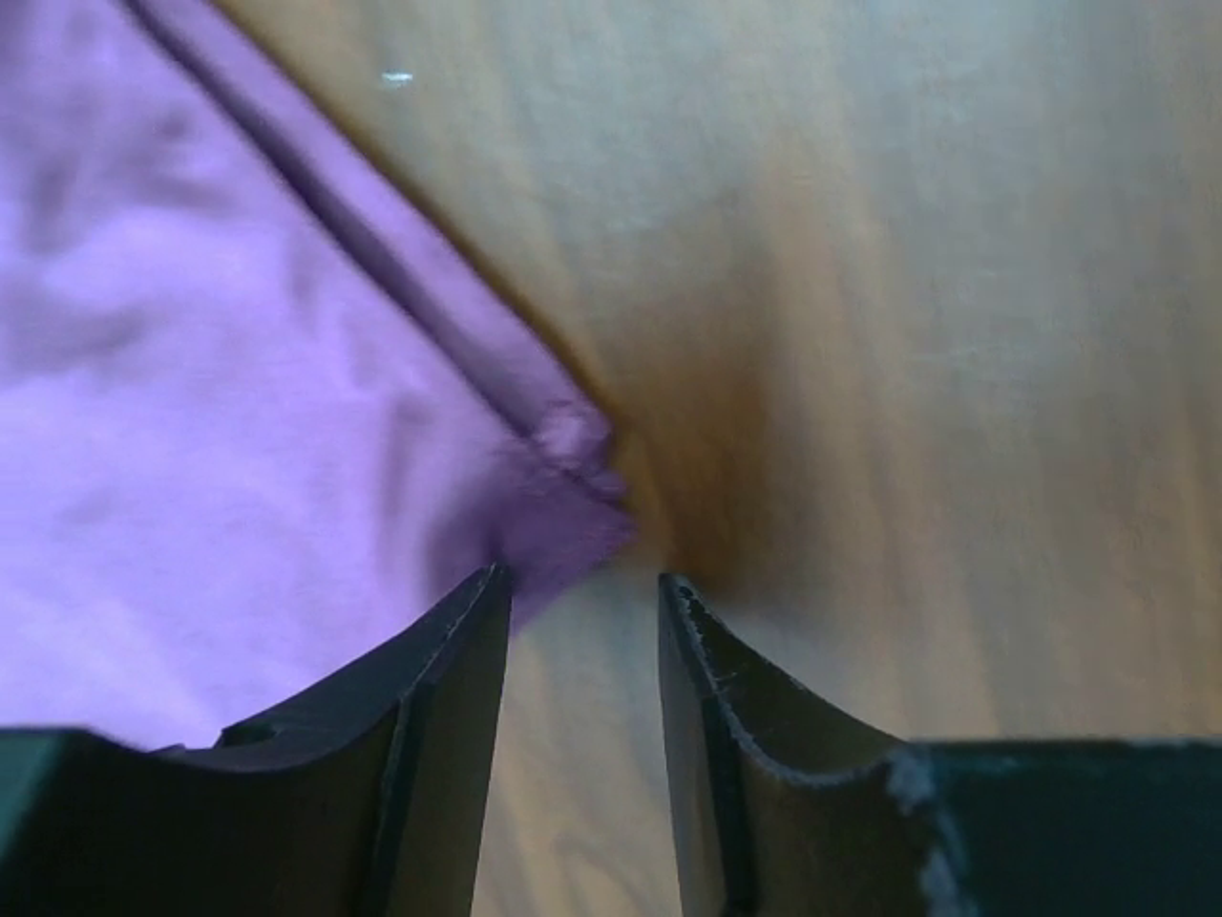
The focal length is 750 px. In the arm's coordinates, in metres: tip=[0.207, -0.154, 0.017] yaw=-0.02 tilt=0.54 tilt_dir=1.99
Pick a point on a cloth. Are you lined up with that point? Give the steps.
Cloth: at (277, 421)
Where the gripper would land: (585, 582)
Error right in the image ~ -0.066 m
Error up in the image ~ 0.029 m
Image right, in the arm's axes = (cos(yaw), sin(yaw)) = (cos(-0.02), sin(-0.02)) = (1.000, -0.020)
Image up, in the arm's axes = (-sin(yaw), cos(yaw)) = (0.020, 1.000)
Move = error right * image right + error up * image up = -0.066 * (1.000, -0.020) + 0.029 * (0.020, 1.000) = (-0.065, 0.030) m
Goal = tip + move = (0.207, -0.154) + (-0.065, 0.030) = (0.142, -0.124) m
Distance to move = sqrt((-0.065)**2 + 0.030**2) = 0.072 m
Lined up (within 0.02 m)? 0.072 >= 0.02, so no
